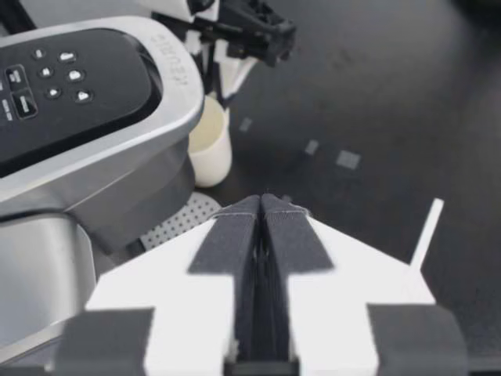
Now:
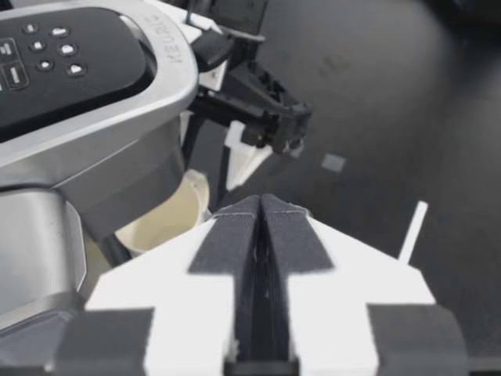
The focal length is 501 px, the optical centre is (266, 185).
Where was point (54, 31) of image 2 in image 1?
[62, 56]
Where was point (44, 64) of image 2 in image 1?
[52, 92]
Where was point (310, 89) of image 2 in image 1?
[324, 84]
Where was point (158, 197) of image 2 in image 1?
[169, 209]
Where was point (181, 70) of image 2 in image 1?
[187, 92]
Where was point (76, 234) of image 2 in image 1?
[87, 258]
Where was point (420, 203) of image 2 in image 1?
[436, 201]
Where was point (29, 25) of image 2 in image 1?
[37, 50]
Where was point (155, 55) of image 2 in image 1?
[161, 77]
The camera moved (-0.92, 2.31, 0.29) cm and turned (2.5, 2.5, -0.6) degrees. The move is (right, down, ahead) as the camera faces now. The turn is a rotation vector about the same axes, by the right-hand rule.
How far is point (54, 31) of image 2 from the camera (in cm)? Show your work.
Match in image 1: (62, 56)
Lens distortion: small
Without the rotation = (62, 56) rotated by (-2.5, -2.5, 0.6) degrees = (40, 75)
Shift in y = 75 - 31 = 44 px
Pixels from centre = 75 - 185 = -110 px
Depth = (focal length * move down - pixels from centre * move ahead) / shift = (501 * 2.31 - (-110) * 0.29) / 44 = (1157.31 - (-31.9)) / 44 = 1189.21 / 44 = 27.0 cm
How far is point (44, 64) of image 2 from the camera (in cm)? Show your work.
Match in image 1: (52, 92)
Lens distortion: small
Without the rotation = (52, 92) rotated by (-2.5, -2.5, 0.6) degrees = (28, 110)
Shift in y = 110 - 64 = 46 px
Pixels from centre = 110 - 185 = -75 px
Depth = (focal length * move down - pixels from centre * move ahead) / shift = (501 * 2.31 - (-75) * 0.29) / 46 = (1157.31 - (-21.75)) / 46 = 1179.06 / 46 = 25.6 cm
